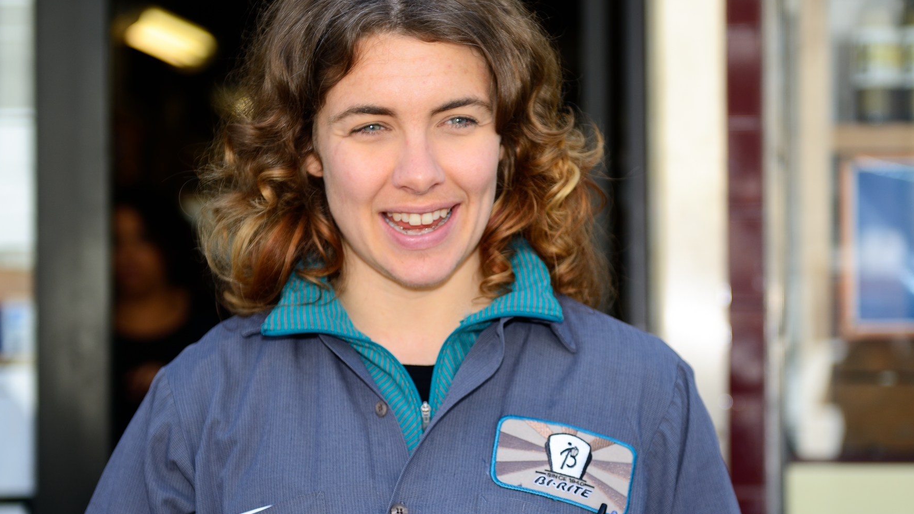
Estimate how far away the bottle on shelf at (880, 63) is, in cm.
339.6
